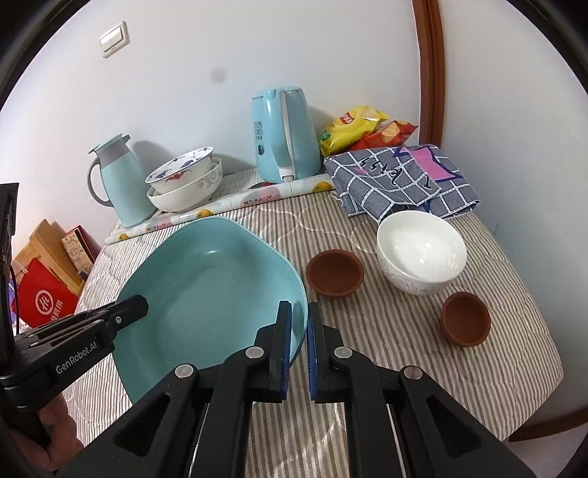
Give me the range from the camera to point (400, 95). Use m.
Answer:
It's 0.477 metres away.
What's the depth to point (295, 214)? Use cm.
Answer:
41.0 centimetres from the camera.
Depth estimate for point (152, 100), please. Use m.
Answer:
About 0.396 metres from the camera.
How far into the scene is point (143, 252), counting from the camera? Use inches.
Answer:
It's 16.1 inches away.
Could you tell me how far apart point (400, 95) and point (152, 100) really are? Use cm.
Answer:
Roughly 67.2 centimetres in a straight line.
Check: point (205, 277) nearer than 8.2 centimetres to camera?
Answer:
No
